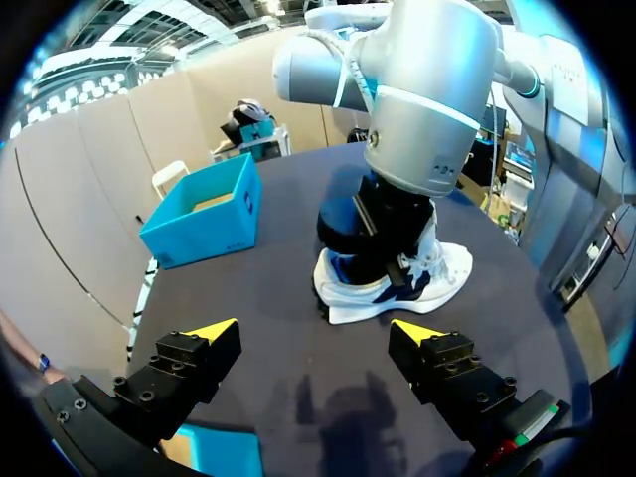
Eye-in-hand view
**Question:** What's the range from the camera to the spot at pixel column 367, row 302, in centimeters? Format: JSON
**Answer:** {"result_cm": 29.1}

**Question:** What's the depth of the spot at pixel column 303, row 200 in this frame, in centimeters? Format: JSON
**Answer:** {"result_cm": 63.0}

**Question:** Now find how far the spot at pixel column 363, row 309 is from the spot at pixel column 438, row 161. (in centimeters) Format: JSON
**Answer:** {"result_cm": 24.3}

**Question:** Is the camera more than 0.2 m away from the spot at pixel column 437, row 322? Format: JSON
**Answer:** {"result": true}

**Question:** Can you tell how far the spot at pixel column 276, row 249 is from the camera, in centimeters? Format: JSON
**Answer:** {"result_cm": 48.4}

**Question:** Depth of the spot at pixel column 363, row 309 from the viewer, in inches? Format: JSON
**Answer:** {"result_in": 12.2}

